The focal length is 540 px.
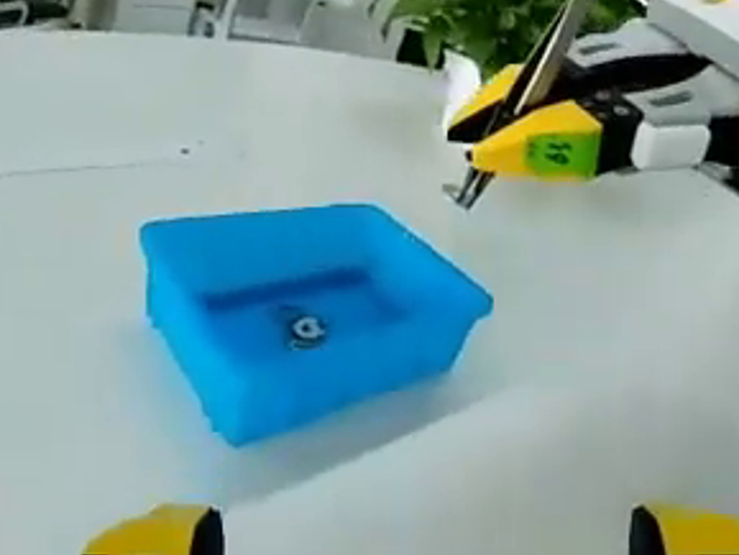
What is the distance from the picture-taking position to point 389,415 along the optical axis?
278 mm

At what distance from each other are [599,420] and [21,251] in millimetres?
386

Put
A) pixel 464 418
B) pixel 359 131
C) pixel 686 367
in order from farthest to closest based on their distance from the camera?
pixel 359 131 > pixel 686 367 > pixel 464 418

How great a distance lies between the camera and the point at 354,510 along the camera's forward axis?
0.722 feet

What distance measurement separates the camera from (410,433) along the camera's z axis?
271mm

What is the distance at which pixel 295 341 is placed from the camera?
29.8 cm

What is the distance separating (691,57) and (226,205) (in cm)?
34.3

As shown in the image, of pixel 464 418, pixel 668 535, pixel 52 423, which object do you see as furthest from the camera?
pixel 464 418

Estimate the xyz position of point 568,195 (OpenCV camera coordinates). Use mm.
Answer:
(285, -118, 735)

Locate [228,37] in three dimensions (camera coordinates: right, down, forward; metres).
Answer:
(-0.681, -1.118, 2.309)

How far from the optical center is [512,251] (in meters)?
0.505

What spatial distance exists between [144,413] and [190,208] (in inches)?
8.19

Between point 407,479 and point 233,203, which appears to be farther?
point 233,203

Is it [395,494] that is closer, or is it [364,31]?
[395,494]

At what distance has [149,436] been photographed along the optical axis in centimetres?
22.1

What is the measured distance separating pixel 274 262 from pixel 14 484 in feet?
0.679

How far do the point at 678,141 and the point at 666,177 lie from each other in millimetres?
1216

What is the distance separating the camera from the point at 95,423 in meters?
0.216

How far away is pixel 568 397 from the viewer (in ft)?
1.086

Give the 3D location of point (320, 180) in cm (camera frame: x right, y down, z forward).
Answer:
(-4.8, -9.4, 51.8)

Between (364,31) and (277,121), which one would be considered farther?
(364,31)

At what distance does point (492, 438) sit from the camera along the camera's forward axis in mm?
282

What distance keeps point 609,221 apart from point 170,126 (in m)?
0.574
